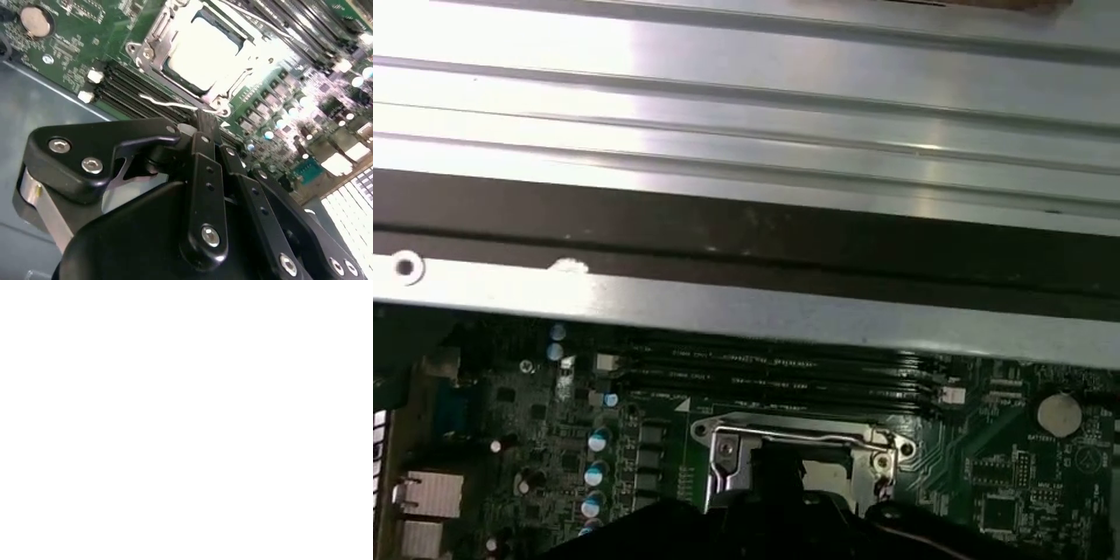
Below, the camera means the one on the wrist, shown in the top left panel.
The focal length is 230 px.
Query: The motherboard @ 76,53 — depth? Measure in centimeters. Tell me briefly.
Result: About 18.3 cm from the camera.
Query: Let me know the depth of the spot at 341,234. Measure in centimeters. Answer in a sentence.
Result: I'd say 18.4 cm.
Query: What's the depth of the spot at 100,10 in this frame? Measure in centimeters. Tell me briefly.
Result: About 16.6 cm.
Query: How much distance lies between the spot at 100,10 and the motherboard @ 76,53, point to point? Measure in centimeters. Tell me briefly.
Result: About 3.9 cm, straight-line.
